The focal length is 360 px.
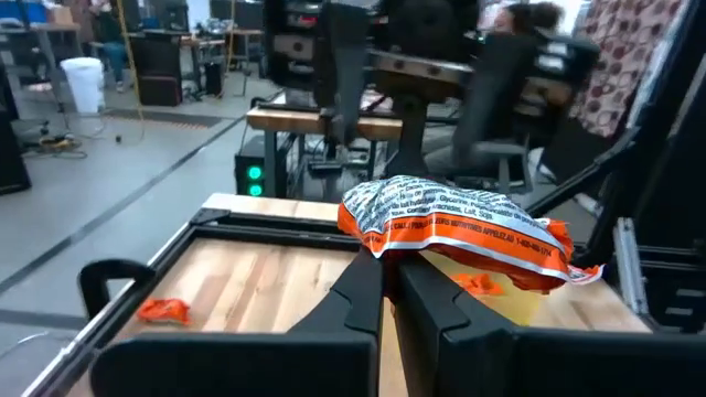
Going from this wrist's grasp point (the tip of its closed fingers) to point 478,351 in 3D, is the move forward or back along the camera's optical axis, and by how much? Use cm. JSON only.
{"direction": "back", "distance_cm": 6.1}

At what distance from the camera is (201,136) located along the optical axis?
13.505ft

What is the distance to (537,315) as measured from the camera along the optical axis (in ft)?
1.735

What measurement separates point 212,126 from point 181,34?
151.9 centimetres

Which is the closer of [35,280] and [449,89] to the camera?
[449,89]

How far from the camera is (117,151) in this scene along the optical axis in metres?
3.469

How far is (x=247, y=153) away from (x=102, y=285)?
169.4 cm

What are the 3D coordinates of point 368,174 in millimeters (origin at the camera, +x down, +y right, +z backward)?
(-200, 103, -2680)

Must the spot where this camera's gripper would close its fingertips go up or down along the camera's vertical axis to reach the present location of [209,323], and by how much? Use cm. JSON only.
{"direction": "down", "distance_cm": 14.1}

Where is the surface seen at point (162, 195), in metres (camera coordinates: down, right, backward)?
(-0.044, -1.474, -2.723)

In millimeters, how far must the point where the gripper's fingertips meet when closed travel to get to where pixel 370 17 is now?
137

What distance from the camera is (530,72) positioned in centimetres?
18.3

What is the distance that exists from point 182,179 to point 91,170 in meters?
0.799

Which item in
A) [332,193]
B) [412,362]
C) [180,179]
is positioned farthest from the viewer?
[180,179]

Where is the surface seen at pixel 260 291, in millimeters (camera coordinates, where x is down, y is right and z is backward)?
(134, -140, -530)

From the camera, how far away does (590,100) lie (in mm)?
3101

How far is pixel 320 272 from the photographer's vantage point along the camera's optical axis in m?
0.583

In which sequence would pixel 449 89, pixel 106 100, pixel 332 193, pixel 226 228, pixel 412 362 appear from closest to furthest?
pixel 412 362 → pixel 449 89 → pixel 226 228 → pixel 332 193 → pixel 106 100

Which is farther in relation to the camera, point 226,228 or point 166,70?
point 166,70

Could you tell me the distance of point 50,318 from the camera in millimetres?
1564

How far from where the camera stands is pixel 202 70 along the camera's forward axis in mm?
5342

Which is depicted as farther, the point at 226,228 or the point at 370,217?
the point at 226,228

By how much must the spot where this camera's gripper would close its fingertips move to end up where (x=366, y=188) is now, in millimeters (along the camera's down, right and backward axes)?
(-23, -6, -8)

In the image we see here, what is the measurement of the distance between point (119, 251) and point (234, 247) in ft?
6.037

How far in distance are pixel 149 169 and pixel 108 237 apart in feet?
3.785

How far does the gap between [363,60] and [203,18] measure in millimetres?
5782

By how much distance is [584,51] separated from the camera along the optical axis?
182 mm
